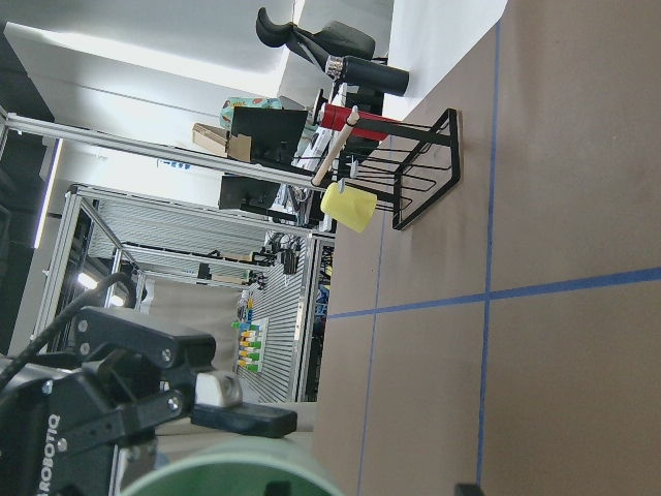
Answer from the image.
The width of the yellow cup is 6.6 cm.
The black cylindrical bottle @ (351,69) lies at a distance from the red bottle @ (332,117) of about 15.2 cm.
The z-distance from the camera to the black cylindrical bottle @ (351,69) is 128.9 cm.
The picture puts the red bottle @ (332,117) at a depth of 125.4 cm.
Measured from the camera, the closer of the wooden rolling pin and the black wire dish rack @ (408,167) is the wooden rolling pin.
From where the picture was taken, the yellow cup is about 83.3 cm away.
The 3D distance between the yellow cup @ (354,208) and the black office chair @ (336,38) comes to 213.3 cm.
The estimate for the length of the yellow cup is 9.3 cm.
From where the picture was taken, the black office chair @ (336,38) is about 266.4 cm away.
